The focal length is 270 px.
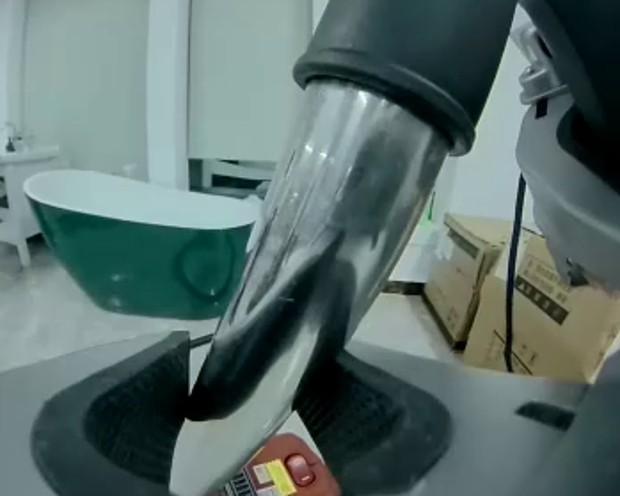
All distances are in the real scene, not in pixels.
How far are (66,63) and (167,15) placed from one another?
102.2 cm

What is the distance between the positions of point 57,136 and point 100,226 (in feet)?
4.768

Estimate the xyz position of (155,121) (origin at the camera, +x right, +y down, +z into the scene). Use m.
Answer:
(-0.904, -0.748, 1.301)

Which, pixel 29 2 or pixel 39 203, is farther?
pixel 29 2

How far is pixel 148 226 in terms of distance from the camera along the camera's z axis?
2.979 ft

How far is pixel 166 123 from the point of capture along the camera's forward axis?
131.3 cm

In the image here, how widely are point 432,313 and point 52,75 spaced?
3200 millimetres

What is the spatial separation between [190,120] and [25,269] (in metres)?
1.530

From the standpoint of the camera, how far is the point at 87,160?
1.473 metres

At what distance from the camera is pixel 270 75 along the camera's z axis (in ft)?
4.564

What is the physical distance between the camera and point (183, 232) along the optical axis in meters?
0.971

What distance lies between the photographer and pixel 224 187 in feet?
7.042

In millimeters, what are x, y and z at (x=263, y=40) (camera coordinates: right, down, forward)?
(-218, -1236, 1298)

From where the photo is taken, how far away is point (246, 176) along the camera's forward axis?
213.9 cm

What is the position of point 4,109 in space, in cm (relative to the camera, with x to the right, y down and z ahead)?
(-247.2, -107.1, 110.0)

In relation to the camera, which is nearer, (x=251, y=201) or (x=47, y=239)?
(x=47, y=239)

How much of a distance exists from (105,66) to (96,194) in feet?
3.257

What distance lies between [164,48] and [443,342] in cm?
223.2

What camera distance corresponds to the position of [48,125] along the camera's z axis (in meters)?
1.331

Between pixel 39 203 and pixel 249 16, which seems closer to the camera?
pixel 39 203

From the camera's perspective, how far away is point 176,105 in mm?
1305
